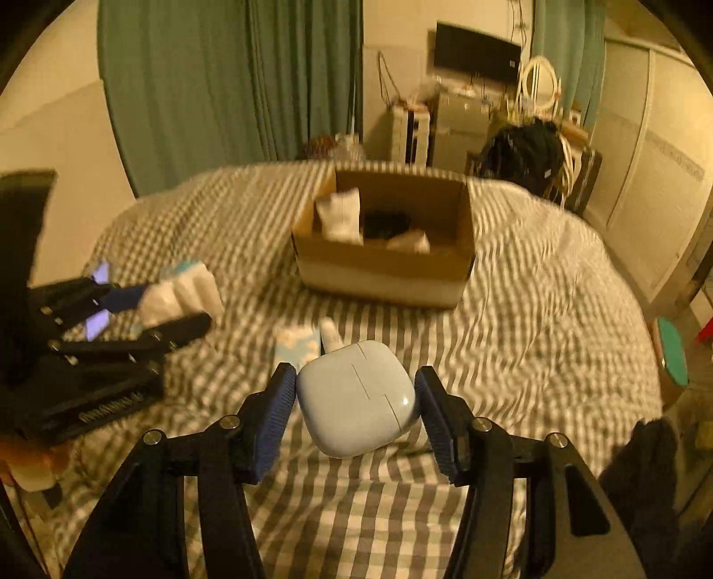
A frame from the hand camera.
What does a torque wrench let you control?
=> How tightly a fastener is turned
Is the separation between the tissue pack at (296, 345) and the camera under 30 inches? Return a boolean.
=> true
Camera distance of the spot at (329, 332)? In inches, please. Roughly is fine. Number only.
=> 13
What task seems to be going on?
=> Sorting small items into a box
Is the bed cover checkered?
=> Yes, the bed cover has a checkered pattern.
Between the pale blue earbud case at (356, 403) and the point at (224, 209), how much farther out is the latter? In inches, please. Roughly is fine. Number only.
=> 17
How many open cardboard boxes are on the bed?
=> One
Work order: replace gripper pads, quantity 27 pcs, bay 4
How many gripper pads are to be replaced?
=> 27 pcs
